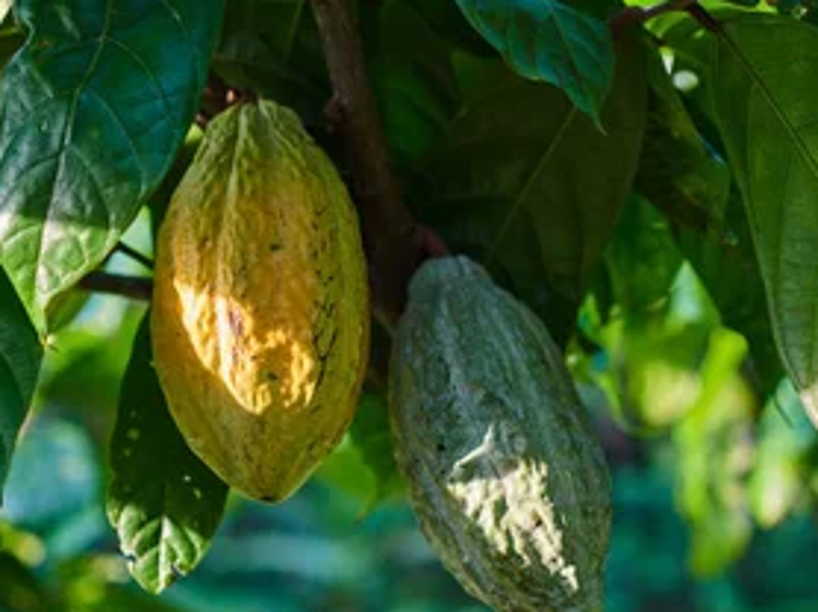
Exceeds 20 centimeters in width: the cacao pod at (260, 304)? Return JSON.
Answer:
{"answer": false}
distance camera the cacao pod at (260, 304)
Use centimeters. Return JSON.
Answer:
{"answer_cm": 110.0}
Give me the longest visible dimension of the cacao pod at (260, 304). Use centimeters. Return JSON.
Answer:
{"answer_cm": 16.1}
